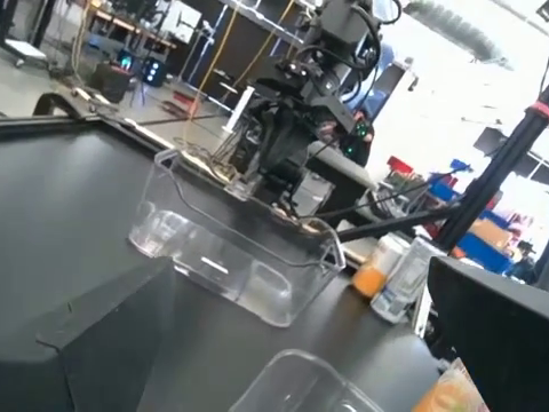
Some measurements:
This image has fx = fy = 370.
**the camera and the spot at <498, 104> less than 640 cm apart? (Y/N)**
Y.

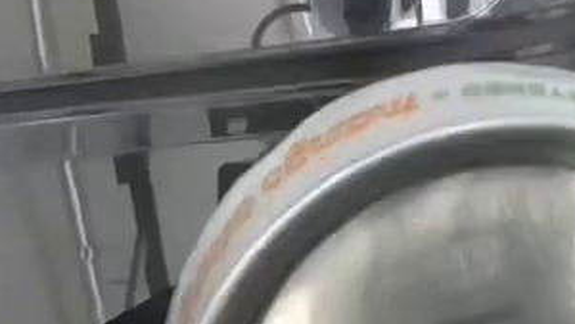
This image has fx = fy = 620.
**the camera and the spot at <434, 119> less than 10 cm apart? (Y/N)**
Y.

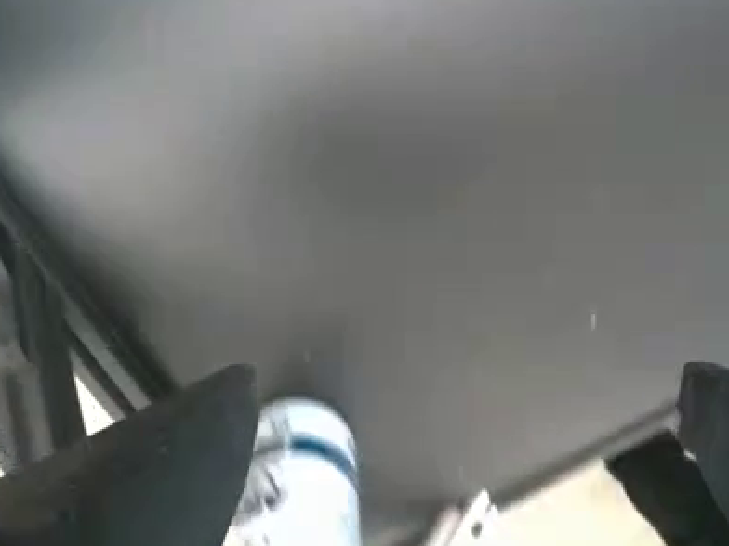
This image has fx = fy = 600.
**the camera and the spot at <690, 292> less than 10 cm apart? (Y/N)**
N.

